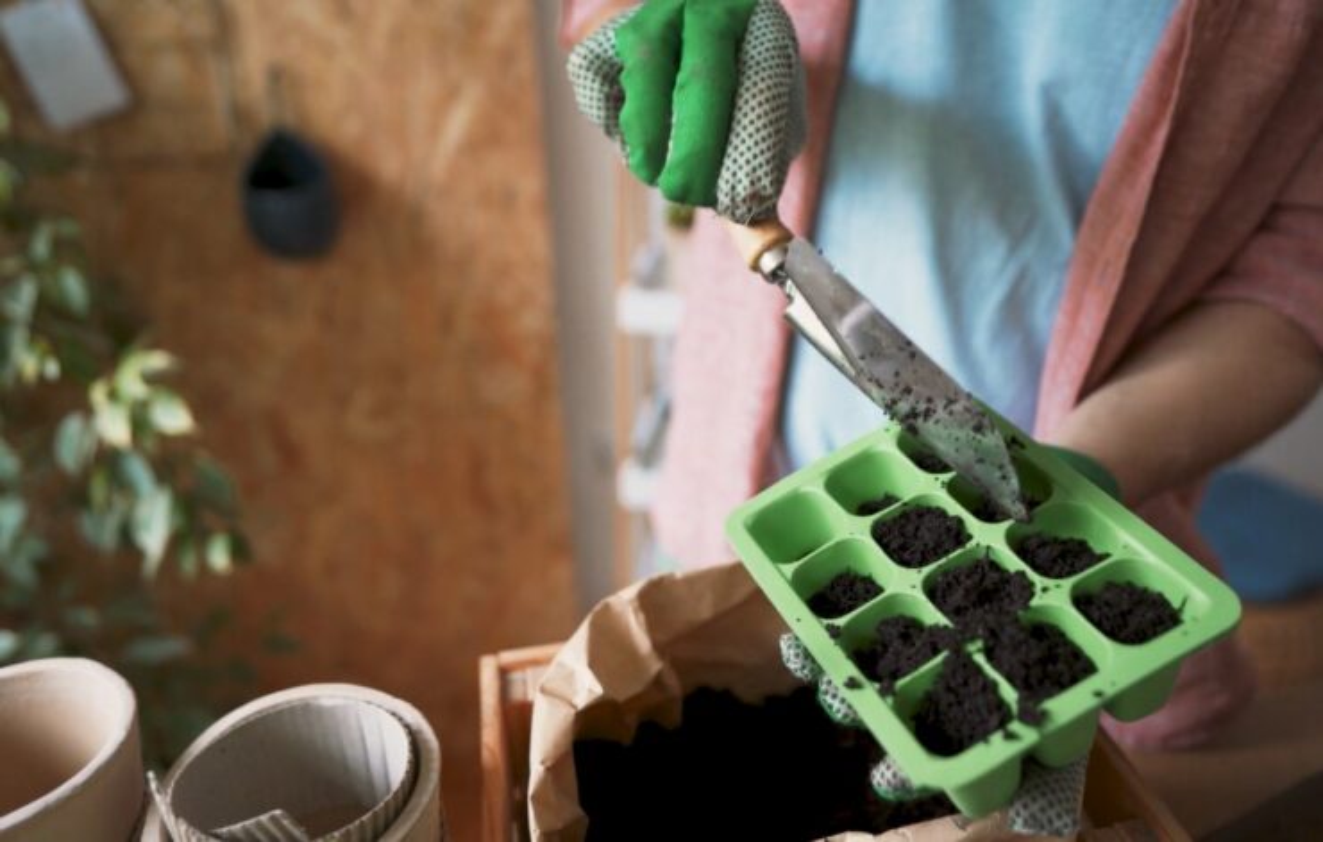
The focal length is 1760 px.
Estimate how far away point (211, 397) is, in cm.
147.0
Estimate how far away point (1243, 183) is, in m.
0.79
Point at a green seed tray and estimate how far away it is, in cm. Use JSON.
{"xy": [1070, 508], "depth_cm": 65.3}
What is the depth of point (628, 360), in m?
1.52
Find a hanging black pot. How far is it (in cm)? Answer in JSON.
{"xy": [290, 197], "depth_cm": 131.2}
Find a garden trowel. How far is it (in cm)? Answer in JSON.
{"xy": [882, 360], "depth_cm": 65.0}
